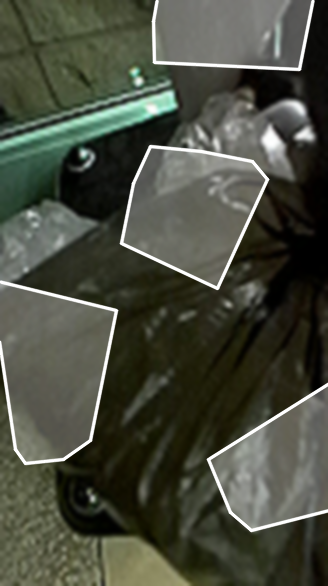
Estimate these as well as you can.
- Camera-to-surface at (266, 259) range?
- 12.1 centimeters
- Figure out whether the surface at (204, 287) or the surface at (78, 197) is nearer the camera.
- the surface at (204, 287)
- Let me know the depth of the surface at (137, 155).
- 56.8 centimeters
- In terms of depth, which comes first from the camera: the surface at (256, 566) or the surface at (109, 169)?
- the surface at (256, 566)
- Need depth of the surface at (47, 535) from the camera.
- 61.2 centimeters
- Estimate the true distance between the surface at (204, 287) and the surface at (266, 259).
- 2.6 centimeters
